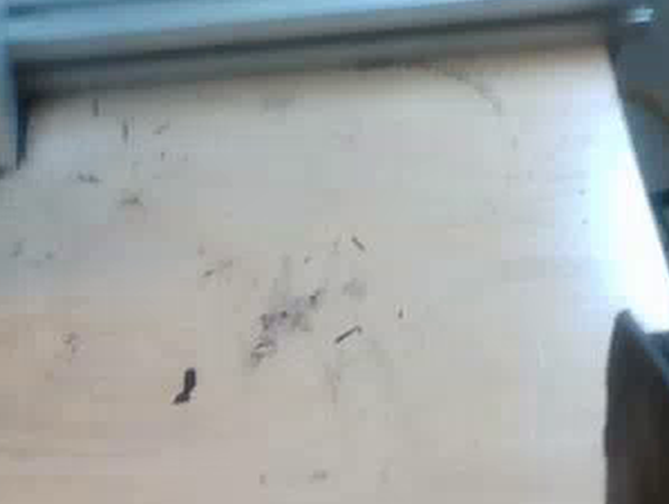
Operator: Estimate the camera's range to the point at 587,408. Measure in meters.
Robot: Roughly 0.437 m from the viewpoint.
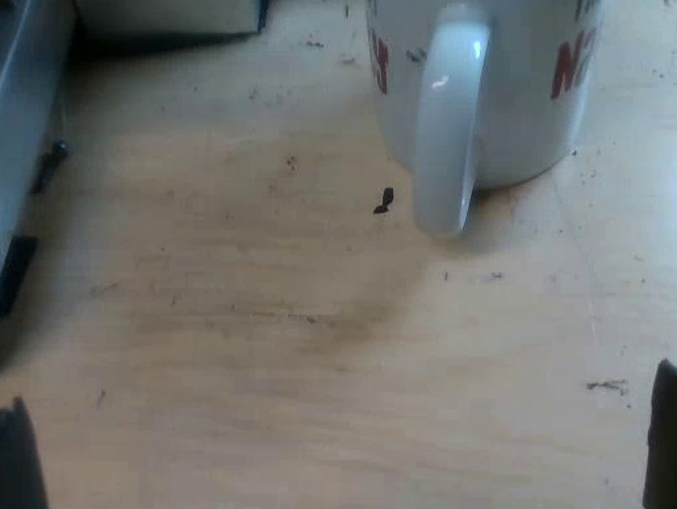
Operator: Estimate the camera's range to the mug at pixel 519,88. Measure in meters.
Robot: Roughly 0.264 m from the viewpoint.
